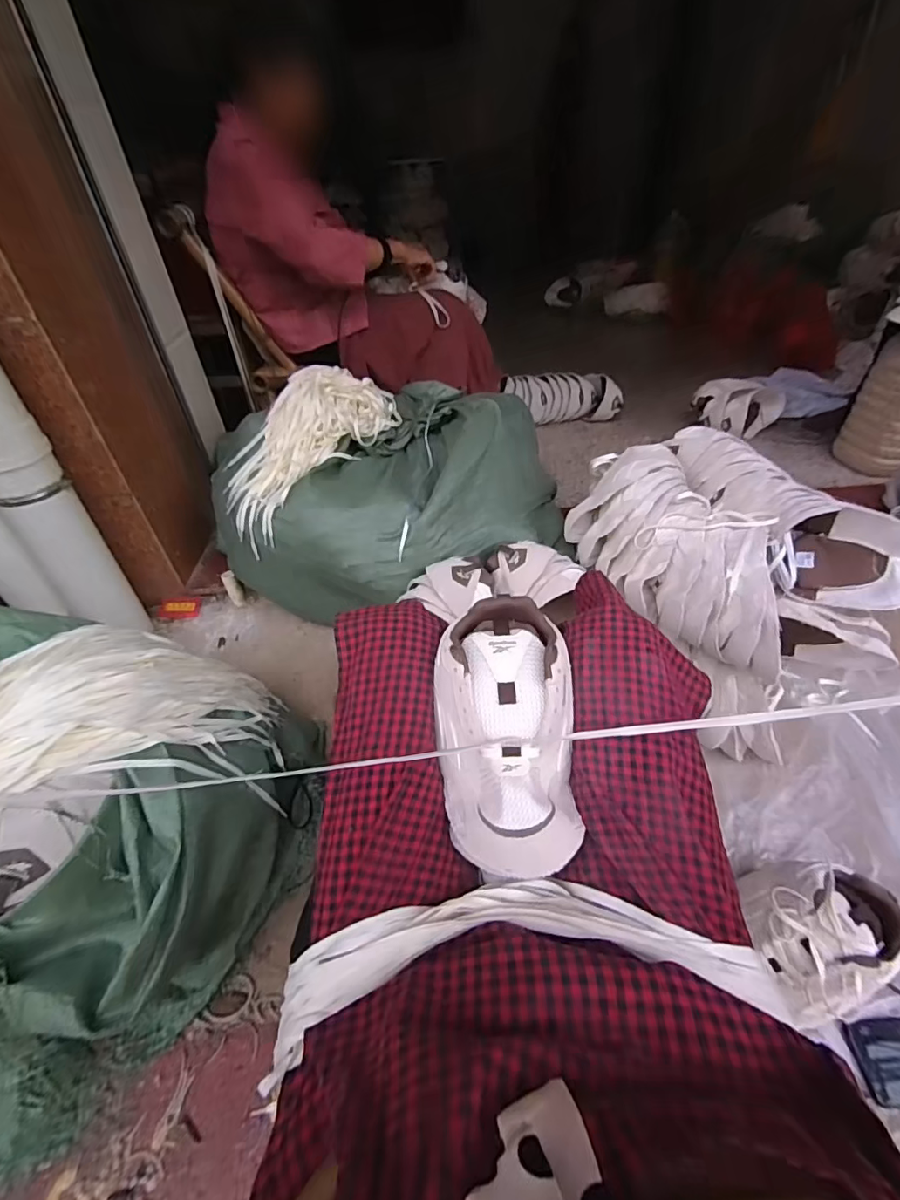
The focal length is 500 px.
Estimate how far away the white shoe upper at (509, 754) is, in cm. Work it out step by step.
Endpoints: (495, 597), (519, 880)
Actual span: about 25.2 cm
Apparent span = sqrt((519 - 495)^2 + (880 - 597)^2) = 284 px
Distance from the camera = focal length * actual span / apparent span = 500 * 25.2 / 284 = 44.4 cm
